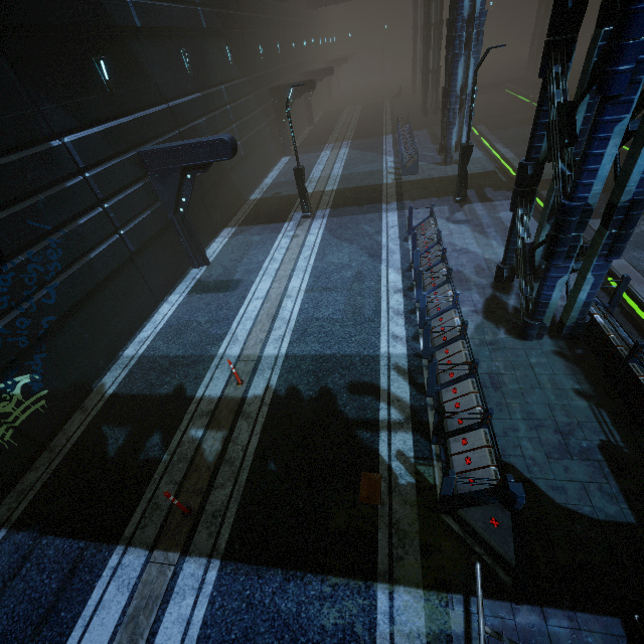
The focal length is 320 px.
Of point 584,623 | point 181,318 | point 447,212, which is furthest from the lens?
point 447,212

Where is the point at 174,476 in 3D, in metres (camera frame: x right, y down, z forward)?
(-3.31, 3.47, 7.24)

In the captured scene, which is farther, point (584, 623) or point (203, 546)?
point (203, 546)

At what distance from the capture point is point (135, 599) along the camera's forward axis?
18.4 ft

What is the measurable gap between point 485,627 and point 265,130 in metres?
27.5

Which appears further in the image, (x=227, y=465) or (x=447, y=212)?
(x=447, y=212)

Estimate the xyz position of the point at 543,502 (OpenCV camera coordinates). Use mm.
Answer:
(3935, 3203, 5711)

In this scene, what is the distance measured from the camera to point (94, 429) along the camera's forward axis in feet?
28.3

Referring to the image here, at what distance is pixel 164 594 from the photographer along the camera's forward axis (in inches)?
221

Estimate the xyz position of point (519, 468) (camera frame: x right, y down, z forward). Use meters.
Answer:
(3.80, 2.82, 6.20)

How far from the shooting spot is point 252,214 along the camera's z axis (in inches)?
737

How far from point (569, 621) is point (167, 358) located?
420 inches

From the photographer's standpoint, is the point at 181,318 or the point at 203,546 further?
the point at 181,318

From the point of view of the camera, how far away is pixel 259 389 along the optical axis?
8.72 meters

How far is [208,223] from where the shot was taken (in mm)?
16516

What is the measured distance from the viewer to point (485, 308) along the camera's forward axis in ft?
31.7

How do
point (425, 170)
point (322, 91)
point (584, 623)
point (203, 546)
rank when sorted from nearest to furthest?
point (584, 623) < point (203, 546) < point (425, 170) < point (322, 91)

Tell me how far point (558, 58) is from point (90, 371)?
14.2 metres

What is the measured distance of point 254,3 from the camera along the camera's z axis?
22.5 m

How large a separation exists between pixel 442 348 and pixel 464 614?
508cm

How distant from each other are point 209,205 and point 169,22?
7.33 meters

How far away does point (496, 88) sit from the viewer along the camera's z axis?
39.2 m

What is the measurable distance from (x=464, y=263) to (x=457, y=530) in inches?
346
